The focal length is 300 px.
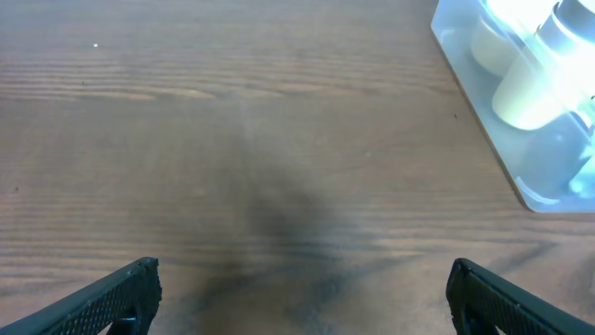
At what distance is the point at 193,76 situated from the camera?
1.099 ft

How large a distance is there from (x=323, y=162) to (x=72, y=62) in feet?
1.007

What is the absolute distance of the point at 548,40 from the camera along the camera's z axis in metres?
0.242

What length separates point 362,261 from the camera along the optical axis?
229 mm

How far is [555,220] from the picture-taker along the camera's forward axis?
0.259m

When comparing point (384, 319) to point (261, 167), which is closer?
point (384, 319)

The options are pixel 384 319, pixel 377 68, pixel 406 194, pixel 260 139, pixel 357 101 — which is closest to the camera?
pixel 384 319

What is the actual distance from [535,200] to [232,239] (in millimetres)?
263

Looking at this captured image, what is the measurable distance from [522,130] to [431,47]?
0.512 ft

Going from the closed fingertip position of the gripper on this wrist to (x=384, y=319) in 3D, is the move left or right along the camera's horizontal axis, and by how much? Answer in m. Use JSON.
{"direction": "right", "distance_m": 0.060}

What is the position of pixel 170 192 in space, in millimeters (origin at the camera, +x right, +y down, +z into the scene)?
(-108, 20, 253)

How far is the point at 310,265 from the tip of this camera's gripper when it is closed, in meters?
0.136

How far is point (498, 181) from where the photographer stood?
27.8 centimetres

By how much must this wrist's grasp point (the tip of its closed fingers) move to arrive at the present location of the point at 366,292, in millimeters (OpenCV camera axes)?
(50, 56, 121)

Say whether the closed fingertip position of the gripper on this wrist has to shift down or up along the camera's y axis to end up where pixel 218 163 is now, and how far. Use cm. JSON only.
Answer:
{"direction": "up", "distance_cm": 3.8}

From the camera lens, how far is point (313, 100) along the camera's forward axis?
12.79 inches

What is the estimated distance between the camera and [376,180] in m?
0.271

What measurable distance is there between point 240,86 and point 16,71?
0.242 metres

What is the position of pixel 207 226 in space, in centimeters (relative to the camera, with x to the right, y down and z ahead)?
(-7.2, 4.6, 23.7)

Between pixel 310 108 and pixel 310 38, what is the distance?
0.127 meters

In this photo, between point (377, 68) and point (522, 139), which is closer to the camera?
point (522, 139)

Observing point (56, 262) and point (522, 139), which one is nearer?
point (56, 262)

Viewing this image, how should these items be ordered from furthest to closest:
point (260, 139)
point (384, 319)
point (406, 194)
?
1. point (260, 139)
2. point (406, 194)
3. point (384, 319)

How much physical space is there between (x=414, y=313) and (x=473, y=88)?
264 mm

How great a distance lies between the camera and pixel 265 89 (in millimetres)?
330

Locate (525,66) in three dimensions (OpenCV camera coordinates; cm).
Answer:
(19.3, -8.6, 25.4)

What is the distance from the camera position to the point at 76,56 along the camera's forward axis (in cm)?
34.4
